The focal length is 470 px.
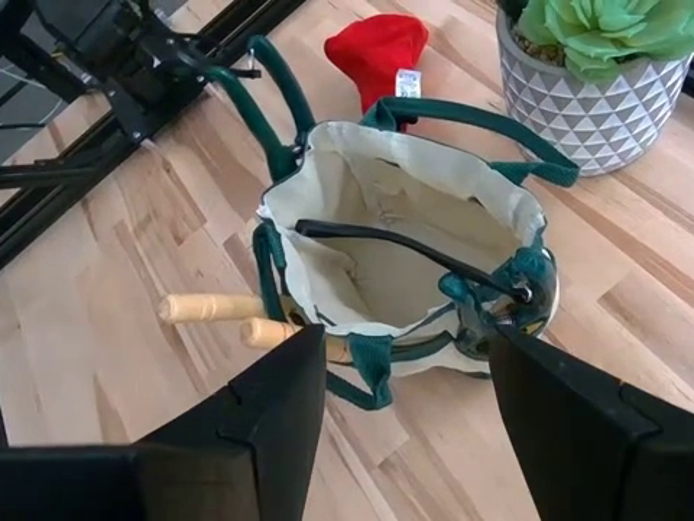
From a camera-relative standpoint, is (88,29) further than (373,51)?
Yes

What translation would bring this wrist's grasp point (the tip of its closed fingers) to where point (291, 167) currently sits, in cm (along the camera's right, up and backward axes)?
(-5.4, 8.3, -21.7)

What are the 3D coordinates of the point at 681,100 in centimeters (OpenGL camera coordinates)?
(28.4, 13.6, -37.9)

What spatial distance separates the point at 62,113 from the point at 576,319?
0.76m

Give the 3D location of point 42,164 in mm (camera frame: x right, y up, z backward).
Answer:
(-377, 119, -598)

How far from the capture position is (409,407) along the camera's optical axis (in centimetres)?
37.6

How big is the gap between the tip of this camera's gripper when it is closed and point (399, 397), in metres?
0.29

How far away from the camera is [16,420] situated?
53.0cm

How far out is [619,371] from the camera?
0.33 m

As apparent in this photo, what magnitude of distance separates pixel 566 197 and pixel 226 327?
33.8 cm

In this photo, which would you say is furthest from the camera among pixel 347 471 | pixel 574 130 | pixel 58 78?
pixel 58 78

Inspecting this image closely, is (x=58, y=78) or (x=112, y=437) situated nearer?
(x=112, y=437)

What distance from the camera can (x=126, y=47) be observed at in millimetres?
543

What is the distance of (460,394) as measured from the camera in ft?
1.20

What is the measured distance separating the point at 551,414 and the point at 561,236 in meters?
0.34

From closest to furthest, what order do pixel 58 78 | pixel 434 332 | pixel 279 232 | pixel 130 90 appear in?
pixel 434 332, pixel 279 232, pixel 130 90, pixel 58 78

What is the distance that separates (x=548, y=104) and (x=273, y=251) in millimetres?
214

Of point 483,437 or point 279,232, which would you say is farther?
point 483,437

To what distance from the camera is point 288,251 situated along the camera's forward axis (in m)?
0.29

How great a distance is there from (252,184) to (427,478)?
0.35 meters

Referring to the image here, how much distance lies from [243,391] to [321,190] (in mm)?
280

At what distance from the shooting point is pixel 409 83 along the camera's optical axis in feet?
1.37

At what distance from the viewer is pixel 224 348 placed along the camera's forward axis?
463 mm

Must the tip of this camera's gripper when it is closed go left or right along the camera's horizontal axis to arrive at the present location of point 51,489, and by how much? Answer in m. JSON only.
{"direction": "left", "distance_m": 0.039}

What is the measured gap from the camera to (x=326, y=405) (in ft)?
1.32

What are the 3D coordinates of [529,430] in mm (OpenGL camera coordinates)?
(34, -31, -84)

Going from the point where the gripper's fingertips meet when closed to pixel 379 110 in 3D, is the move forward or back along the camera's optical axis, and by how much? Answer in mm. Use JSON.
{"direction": "forward", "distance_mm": 215}
